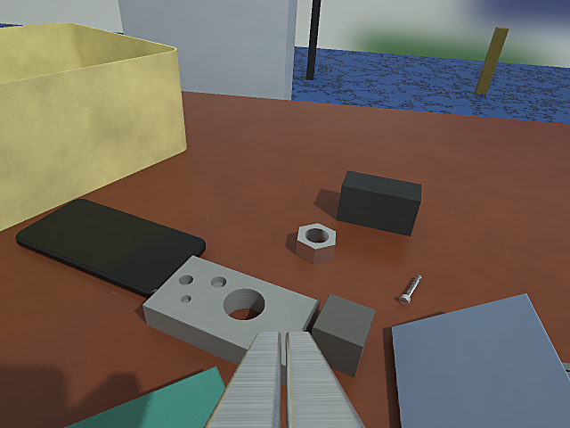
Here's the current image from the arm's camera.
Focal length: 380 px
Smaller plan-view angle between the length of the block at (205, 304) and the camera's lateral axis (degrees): 24
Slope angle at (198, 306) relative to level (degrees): 0
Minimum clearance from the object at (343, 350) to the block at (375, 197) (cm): 13
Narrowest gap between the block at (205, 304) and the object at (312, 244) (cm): 5
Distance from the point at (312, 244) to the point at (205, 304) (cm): 10
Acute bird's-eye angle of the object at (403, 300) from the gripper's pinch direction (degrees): 54
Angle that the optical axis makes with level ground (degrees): 34
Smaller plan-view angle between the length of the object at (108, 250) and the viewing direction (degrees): 69
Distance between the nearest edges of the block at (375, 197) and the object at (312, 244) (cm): 4
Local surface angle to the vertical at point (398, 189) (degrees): 90
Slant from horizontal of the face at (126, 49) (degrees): 90
